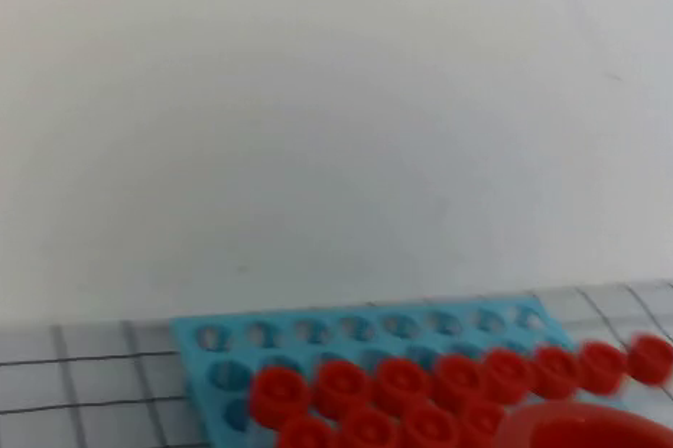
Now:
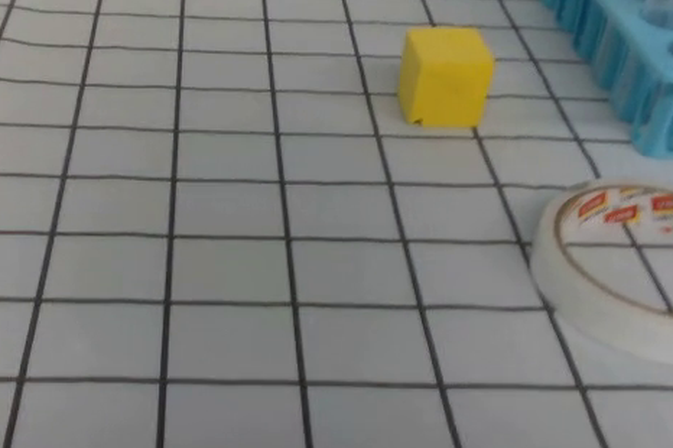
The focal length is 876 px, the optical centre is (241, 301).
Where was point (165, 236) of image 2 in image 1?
out of view
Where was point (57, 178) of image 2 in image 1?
out of view
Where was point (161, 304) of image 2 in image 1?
out of view
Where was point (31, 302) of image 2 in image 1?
out of view
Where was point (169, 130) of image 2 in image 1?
out of view
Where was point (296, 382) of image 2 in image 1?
out of view
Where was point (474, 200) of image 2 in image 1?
out of view
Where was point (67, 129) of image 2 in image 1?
out of view
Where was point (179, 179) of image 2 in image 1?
out of view
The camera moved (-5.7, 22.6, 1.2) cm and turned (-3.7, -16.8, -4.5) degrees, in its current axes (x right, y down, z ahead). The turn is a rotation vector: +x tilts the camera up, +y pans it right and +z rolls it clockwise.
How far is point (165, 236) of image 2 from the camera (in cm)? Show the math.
In image 1: out of view, so can't triangulate
Estimated depth: about 37.2 cm
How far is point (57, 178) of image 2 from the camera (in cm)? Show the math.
In image 1: out of view, so can't triangulate
Estimated depth: about 39.8 cm
